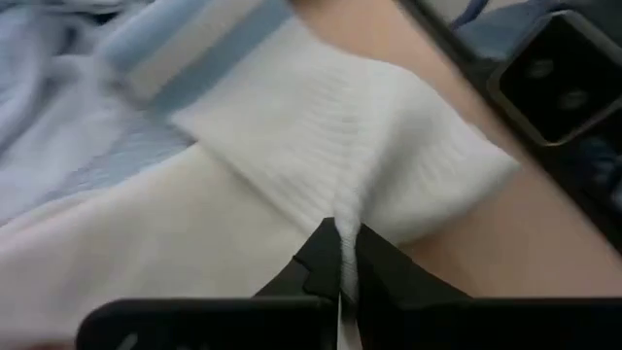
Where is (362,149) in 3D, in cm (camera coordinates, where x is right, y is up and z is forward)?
(1.9, 1.1, 12.0)

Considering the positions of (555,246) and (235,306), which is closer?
(235,306)

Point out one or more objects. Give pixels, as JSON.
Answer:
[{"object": "white ribbed cloth", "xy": [342, 210]}]

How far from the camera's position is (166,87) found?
0.15m

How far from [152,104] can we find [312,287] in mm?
133

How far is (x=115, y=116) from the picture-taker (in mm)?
155

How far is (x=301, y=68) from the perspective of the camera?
14.9 centimetres

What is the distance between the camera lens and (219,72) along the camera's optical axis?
15.4 cm

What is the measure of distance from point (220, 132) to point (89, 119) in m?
0.07

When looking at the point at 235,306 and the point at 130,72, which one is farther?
the point at 130,72

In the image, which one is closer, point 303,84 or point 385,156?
point 385,156

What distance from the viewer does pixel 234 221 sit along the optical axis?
0.428ft

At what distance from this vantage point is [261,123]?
0.465 ft

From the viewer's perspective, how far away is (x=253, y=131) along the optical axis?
0.14m

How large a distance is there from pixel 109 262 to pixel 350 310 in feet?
0.33

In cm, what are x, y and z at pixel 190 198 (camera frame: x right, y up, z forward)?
(-5.2, -0.9, 13.3)

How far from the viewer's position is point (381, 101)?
129 millimetres
